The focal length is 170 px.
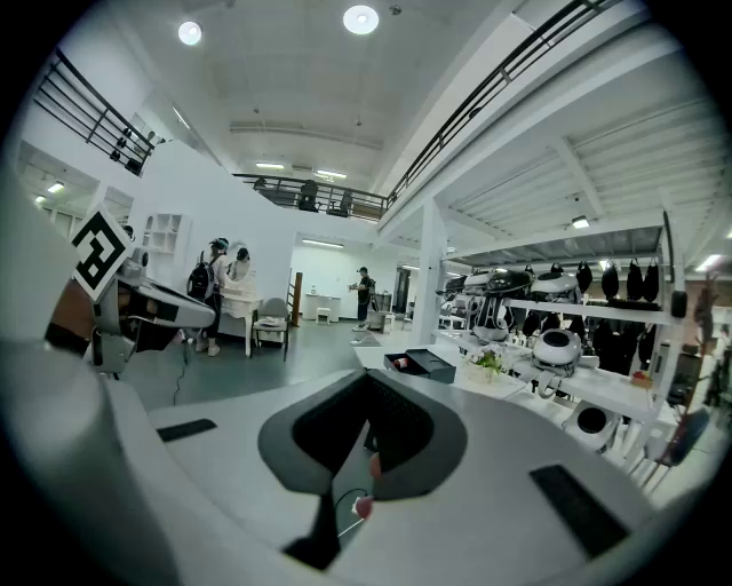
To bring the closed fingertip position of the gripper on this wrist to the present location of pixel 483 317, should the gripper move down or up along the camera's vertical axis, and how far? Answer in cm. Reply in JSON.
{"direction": "down", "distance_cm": 19.1}

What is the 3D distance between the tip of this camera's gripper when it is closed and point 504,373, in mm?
1049

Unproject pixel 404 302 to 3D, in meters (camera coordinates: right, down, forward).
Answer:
(1.389, 0.650, 6.801)

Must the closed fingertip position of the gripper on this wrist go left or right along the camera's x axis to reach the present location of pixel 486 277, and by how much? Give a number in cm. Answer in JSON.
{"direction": "right", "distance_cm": 101.5}

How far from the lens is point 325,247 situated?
5.34 metres

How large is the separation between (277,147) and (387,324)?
7.76 m

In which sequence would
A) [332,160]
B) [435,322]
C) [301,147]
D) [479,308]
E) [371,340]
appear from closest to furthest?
[479,308]
[435,322]
[371,340]
[301,147]
[332,160]

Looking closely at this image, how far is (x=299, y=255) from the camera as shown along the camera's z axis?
5.14 meters

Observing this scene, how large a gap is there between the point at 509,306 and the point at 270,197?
17.740ft

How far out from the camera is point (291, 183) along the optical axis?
14.385 ft

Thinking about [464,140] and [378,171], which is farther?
[378,171]

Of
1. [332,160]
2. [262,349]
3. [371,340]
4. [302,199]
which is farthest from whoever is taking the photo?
[332,160]

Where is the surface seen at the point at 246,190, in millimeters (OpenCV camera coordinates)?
(-1992, -1553, 2251)

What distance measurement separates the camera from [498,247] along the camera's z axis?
116.6 centimetres

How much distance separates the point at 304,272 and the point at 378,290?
95.99 inches

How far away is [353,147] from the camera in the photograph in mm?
5132

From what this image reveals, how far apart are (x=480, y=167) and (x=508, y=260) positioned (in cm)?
94.5

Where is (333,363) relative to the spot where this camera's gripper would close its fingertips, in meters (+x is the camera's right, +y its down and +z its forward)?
(-0.521, 1.075, 2.280)

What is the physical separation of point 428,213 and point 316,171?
6.42 m

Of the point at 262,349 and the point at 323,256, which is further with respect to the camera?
the point at 323,256

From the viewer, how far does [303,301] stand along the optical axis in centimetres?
507.9

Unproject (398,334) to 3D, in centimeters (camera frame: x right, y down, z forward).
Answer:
(94.4, 156.8, 545.4)

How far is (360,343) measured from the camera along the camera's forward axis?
343.0 centimetres

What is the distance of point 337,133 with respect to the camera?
4.50 metres

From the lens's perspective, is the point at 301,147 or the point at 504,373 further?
the point at 301,147

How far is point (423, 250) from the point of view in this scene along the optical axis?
2.10m

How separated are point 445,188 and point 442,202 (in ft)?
0.85
